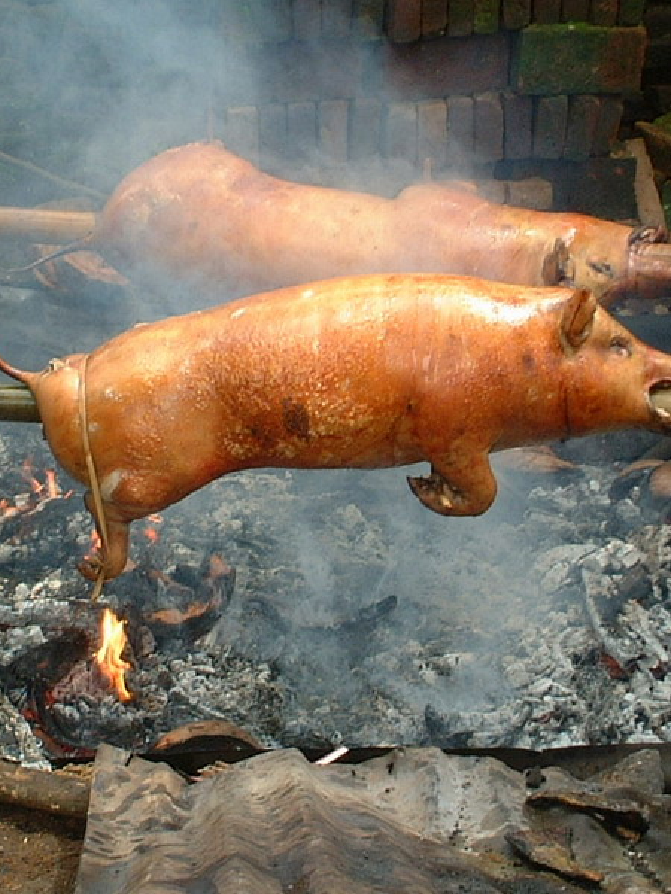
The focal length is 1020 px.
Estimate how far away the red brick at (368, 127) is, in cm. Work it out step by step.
Endpoints: (366, 100), (364, 160)
Physical size ≈ 38.1 cm
Apparent size = √((366 − 364)² + (160 − 100)²) = 60 px
Distance from the camera = focal length × physical size / apparent size = 1020 × 38.1 / 60 = 647.7 cm
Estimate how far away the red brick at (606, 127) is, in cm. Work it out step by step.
Endpoints: (612, 97), (601, 156)
Physical size ≈ 38.7 cm
Apparent size = √((612 − 601)² + (156 − 97)²) = 60 px
Distance from the camera = focal length × physical size / apparent size = 1020 × 38.7 / 60 = 657.9 cm
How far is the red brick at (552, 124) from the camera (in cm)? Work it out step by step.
Endpoints: (553, 96), (548, 160)
Physical size ≈ 41.2 cm
Apparent size = √((553 − 548)² + (160 − 96)²) = 64 px
Distance from the camera = focal length × physical size / apparent size = 1020 × 41.2 / 64 = 656.6 cm
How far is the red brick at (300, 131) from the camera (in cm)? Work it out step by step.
Endpoints: (304, 102), (306, 159)
Physical size ≈ 37.0 cm
Apparent size = √((306 − 304)² + (159 − 102)²) = 57 px
Distance from the camera = focal length × physical size / apparent size = 1020 × 37.0 / 57 = 662.1 cm
